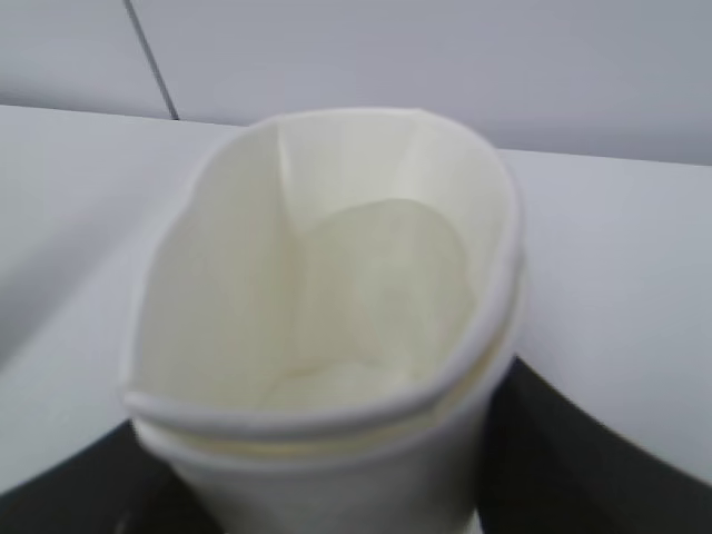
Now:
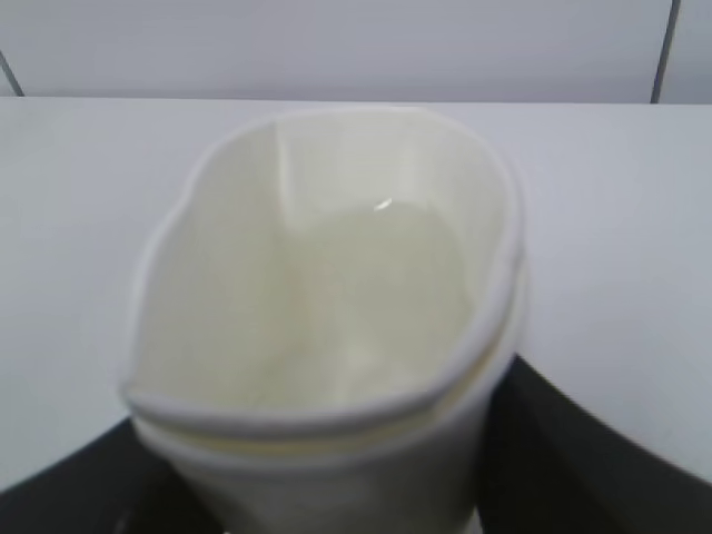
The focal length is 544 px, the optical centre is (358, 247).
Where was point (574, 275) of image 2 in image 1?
[693, 360]
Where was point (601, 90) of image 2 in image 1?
out of view
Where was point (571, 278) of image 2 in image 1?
[690, 363]
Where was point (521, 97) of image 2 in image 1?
[645, 151]
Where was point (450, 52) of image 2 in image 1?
[577, 108]
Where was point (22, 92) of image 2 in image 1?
[175, 114]
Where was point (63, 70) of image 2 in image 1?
[213, 99]
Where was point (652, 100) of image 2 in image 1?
out of view
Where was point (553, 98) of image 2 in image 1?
[678, 154]
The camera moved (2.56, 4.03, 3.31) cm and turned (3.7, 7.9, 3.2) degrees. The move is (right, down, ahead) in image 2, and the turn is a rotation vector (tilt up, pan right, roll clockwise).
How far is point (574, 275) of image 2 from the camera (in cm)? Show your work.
Match in image 1: (693, 360)
Lens distortion: small
With the camera's turn undone = (693, 360) rotated by (-3.7, -7.9, -3.2) degrees = (607, 372)
Disparity in y = 372 - 275 = 97 px
Pixels from centre = 372 - 247 = 125 px
Depth = (focal length × move down - pixels from centre × move ahead) / disparity = (544 × 4.03 - 125 × 3.31) / 97 = (2192.32 - 413.75) / 97 = 1778.57 / 97 = 18.3 cm
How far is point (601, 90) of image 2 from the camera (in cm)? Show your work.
Match in image 1: out of view, so can't triangulate
Depth ≈ 28.4 cm
